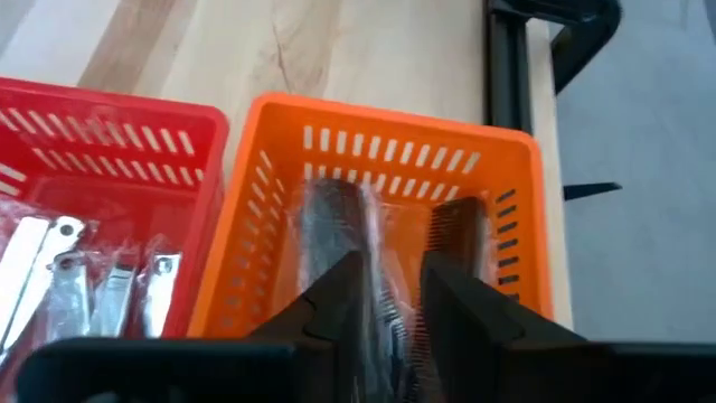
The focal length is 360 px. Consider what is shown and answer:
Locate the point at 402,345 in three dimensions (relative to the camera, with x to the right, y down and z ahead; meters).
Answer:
(0.019, 0.061, 0.155)

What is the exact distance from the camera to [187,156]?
0.509 feet

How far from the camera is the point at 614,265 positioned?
3.630 ft

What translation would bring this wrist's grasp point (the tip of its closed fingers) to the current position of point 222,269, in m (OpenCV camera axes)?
(-0.054, 0.003, 0.007)

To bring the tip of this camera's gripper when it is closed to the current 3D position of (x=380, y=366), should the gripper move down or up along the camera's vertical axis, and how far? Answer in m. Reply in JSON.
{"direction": "down", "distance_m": 0.048}

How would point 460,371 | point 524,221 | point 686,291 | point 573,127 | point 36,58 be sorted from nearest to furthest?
1. point 460,371
2. point 524,221
3. point 36,58
4. point 686,291
5. point 573,127

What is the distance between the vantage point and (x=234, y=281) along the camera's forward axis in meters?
0.126

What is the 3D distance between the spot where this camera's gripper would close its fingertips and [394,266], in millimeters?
64

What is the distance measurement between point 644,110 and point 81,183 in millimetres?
1734

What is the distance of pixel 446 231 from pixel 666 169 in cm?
151.1

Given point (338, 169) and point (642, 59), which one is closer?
point (338, 169)

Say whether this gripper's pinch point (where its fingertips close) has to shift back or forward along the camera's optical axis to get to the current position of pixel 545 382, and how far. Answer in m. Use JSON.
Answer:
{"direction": "back", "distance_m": 0.063}

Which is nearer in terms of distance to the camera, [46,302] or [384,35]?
[46,302]

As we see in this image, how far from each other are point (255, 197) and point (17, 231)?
10.8cm

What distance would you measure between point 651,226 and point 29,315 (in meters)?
1.496

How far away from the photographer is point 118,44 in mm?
213

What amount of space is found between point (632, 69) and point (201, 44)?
175.6 cm

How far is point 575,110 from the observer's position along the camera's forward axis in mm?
1328

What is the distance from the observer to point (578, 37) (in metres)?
0.229

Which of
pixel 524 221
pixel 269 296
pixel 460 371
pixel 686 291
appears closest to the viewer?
pixel 460 371

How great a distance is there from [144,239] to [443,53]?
0.202 m

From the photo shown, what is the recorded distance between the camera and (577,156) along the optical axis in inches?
49.28

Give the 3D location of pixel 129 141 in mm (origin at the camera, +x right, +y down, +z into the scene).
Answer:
(-96, -26, 150)

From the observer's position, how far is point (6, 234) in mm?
153

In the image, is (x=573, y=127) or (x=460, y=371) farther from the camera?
(x=573, y=127)

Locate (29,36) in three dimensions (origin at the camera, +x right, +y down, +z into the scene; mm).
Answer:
(-191, -97, 209)

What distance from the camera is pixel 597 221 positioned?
1.160 meters
